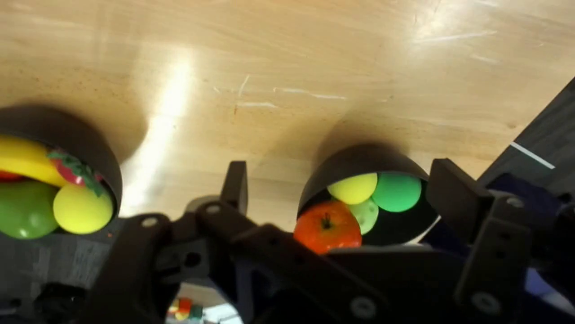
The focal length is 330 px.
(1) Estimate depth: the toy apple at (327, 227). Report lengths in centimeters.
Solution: About 35.6 cm
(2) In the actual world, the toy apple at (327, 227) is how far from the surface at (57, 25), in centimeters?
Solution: About 31.4 cm
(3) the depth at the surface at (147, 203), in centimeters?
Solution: About 47.0 cm
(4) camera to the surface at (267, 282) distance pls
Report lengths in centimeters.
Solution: About 8.8 cm
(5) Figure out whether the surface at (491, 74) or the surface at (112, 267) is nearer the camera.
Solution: The surface at (112, 267)
